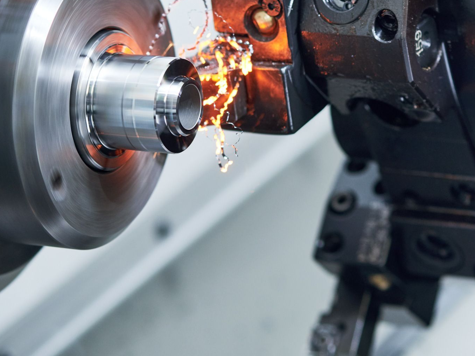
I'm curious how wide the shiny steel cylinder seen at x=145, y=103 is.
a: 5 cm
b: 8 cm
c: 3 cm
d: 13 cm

a

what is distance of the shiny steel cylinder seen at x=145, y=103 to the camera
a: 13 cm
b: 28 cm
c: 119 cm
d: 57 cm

d

